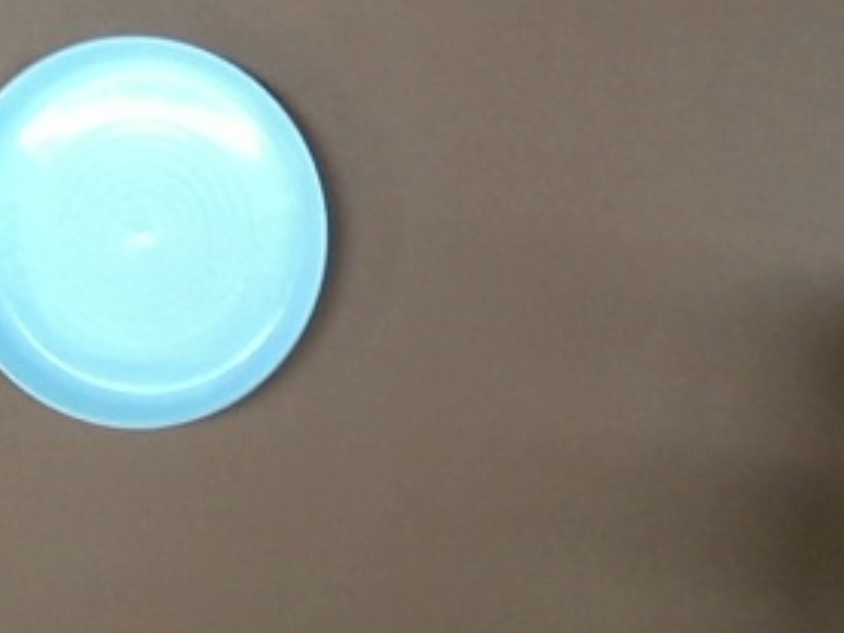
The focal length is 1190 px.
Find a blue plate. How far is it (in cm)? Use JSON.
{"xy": [136, 191], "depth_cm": 57.3}
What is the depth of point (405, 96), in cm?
56.4
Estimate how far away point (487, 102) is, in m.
0.56
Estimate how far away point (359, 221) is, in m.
0.57
